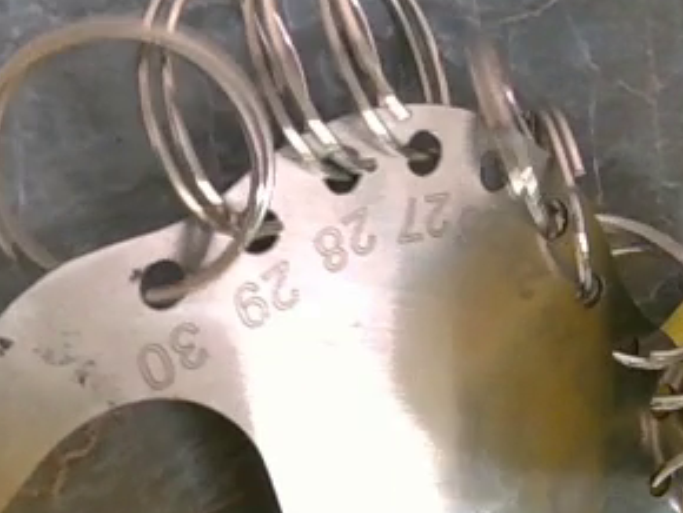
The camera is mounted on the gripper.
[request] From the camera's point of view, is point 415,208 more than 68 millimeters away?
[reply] yes
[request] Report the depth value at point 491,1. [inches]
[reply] approximately 4 inches
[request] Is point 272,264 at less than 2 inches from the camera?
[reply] no
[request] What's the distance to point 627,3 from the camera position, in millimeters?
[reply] approximately 126 millimeters
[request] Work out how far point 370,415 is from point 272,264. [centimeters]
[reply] approximately 2 centimeters
